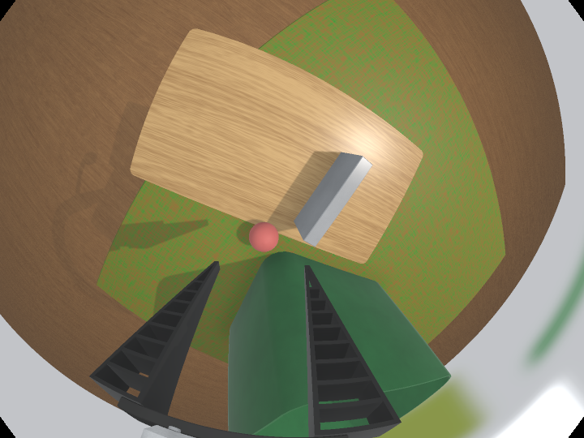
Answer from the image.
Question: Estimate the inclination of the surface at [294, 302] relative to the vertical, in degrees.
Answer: 0 deg

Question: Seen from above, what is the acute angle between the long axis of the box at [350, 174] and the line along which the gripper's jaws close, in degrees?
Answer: 57 deg

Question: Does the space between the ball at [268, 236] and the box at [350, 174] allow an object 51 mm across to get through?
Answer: nope

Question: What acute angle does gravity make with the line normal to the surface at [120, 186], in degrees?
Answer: 0 deg

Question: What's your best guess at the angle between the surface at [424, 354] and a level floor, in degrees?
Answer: 90 deg

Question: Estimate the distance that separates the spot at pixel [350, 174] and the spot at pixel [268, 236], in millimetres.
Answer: 124 mm

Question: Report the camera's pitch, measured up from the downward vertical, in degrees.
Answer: 23 deg

